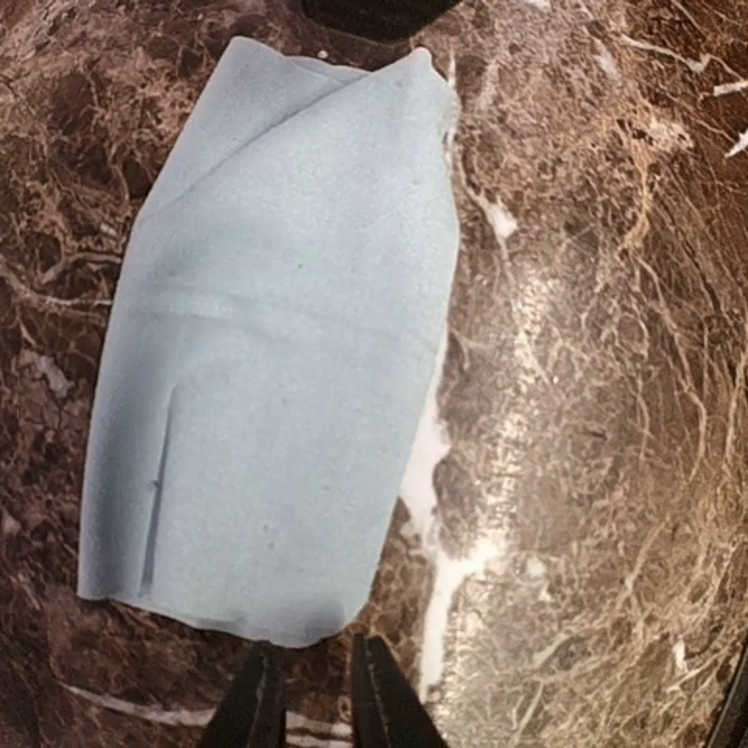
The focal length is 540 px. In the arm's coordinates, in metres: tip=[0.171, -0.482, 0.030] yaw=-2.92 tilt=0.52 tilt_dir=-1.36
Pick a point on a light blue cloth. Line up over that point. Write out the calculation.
Light blue cloth: at (276, 328)
Going straight down, the gripper lands at: (317, 632)
Gap right in the picture ≈ -0.008 m
Gap up in the picture ≈ 0.066 m
Picture right, in the arm's axes = (cos(yaw), sin(yaw)) = (cos(-2.92), sin(-2.92)) = (-0.976, -0.220)
Picture up, in the arm's axes = (-sin(yaw), cos(yaw)) = (0.220, -0.976)
Move = gap right × picture right + gap up × picture up = -0.008 × (-0.976, -0.220) + 0.066 × (0.220, -0.976) = (0.022, -0.063) m
Goal = tip + move = (0.171, -0.482) + (0.022, -0.063) = (0.193, -0.545) m
Length of the move = √(0.022² + (-0.063)²) = 0.067 m
Lined up before the move (within 0.02 m)? 0.067 ≥ 0.02, so no
